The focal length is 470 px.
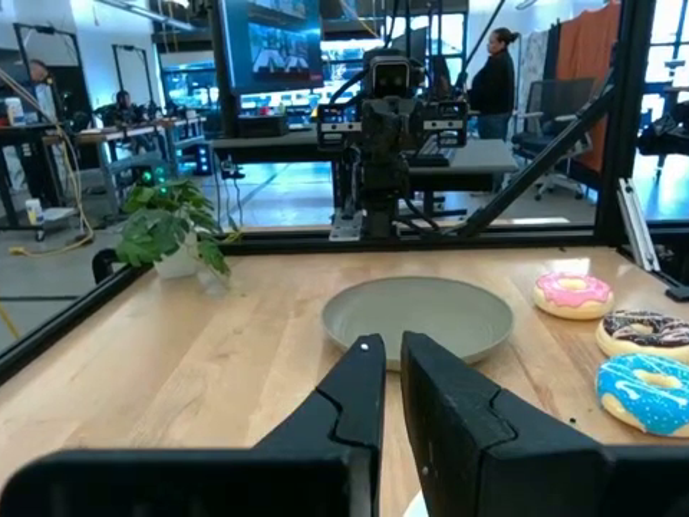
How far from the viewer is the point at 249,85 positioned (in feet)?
3.922

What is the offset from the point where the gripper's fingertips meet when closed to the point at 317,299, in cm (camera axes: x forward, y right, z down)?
(47.7, -4.4, 3.1)

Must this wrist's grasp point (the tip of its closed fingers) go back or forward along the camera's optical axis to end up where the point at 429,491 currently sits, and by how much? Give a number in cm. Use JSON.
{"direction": "back", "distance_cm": 2.6}

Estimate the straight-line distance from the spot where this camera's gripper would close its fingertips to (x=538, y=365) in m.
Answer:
0.369

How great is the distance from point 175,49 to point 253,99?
13.401 feet

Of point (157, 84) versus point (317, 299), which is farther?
point (157, 84)

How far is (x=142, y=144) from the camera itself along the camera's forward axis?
4126 millimetres

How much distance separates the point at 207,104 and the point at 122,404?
474.2 centimetres

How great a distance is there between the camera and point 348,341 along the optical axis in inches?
18.48

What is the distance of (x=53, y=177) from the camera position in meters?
3.778

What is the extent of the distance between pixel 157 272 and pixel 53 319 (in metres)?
0.193

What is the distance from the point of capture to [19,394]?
0.419m

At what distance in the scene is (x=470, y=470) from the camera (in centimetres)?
6.3

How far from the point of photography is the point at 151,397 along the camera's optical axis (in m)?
0.407

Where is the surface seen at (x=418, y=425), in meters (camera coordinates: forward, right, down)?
(0.089, 0.014, 0.032)

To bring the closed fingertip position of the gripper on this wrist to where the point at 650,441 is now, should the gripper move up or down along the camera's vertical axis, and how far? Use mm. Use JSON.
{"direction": "down", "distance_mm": 112}

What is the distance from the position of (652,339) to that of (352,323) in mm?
281

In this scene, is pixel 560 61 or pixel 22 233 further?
pixel 22 233

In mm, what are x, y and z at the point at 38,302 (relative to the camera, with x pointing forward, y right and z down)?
(2524, -1683, 240)

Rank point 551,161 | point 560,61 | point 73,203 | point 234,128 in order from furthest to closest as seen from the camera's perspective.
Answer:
point 73,203, point 560,61, point 234,128, point 551,161

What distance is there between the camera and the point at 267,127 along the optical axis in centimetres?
123.3

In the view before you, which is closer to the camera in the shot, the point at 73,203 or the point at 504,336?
the point at 504,336

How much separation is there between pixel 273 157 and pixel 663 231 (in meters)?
0.882

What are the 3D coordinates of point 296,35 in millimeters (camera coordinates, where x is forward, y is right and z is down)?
(1461, -152, -702)

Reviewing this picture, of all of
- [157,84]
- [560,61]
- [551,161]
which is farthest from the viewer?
[157,84]

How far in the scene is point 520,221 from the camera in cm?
81.0

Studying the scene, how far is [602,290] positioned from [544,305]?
0.202 feet
